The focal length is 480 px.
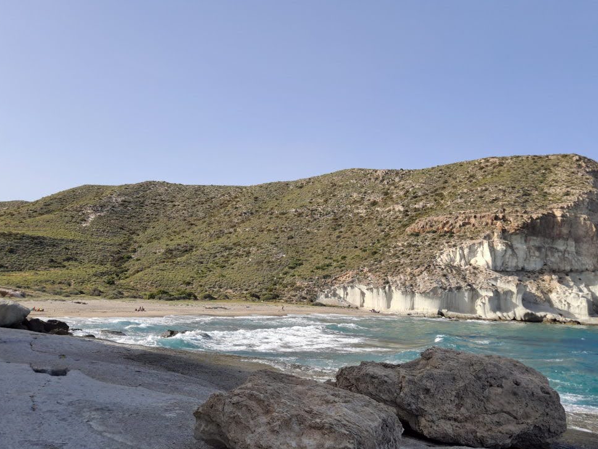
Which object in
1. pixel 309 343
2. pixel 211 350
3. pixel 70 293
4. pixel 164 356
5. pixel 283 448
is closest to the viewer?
pixel 283 448

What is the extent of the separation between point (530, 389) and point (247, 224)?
64.7 meters

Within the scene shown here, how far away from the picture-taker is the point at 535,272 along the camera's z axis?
4921 centimetres

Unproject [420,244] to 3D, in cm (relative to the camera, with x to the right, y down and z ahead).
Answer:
(1373, 229, 5380)

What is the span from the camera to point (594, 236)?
49.6 metres

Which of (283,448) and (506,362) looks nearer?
(283,448)

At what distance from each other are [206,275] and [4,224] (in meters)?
35.4

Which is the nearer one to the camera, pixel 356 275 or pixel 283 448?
pixel 283 448

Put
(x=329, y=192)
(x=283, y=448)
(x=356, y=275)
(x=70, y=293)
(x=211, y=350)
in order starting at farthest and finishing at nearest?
(x=329, y=192) > (x=356, y=275) > (x=70, y=293) > (x=211, y=350) > (x=283, y=448)

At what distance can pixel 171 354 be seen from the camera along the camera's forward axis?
14.6 meters

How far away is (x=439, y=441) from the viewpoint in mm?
8072

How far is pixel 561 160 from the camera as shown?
64.2 m

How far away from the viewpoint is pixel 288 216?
71800 mm

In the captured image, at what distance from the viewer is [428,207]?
205 feet

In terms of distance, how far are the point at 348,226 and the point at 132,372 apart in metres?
55.8

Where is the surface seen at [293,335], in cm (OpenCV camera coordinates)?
(-31, 605, 2607)

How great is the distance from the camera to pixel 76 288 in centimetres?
4653

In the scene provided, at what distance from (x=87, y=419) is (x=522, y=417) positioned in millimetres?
7086

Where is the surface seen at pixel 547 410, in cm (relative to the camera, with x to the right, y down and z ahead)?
(453, 339, 848)

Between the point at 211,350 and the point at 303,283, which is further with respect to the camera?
the point at 303,283

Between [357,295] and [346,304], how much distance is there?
1.60m

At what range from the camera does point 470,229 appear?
5241 centimetres

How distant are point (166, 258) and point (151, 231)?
535 inches
